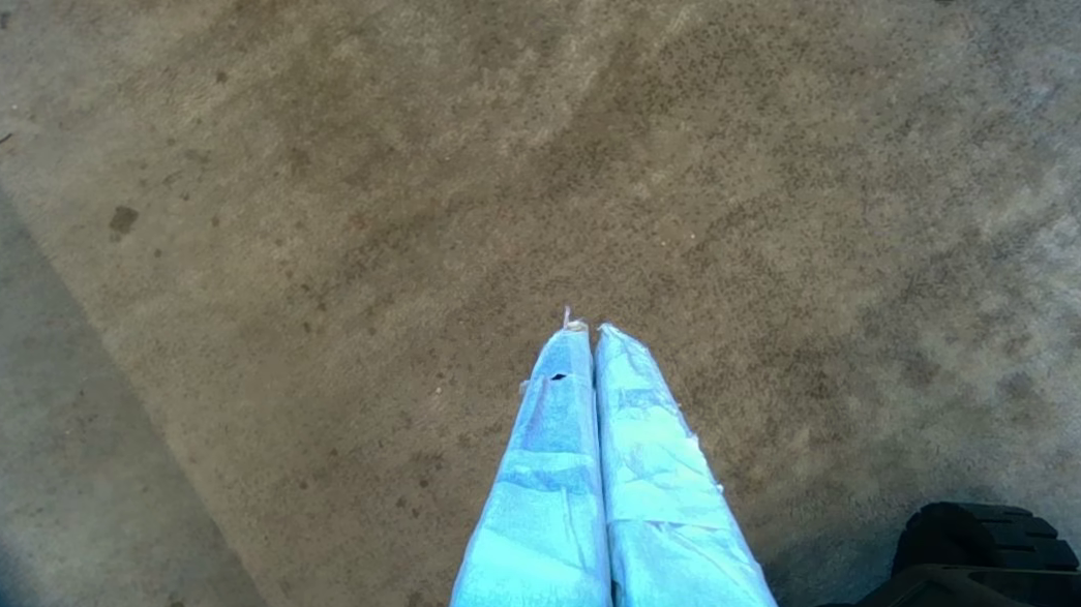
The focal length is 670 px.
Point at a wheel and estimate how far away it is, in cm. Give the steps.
Position in the image: (993, 536)
Edge pixels: (899, 539), (1057, 535)
Size in the image = sqrt((1057 - 899)^2 + (539 - 535)^2) = 158 px
True size: about 11.3 cm
Distance = focal length * true size / size in the image = 670 * 11.3 / 158 = 47.9 cm
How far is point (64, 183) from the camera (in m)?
0.537
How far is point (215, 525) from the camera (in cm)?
56.4
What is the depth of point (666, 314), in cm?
54.3
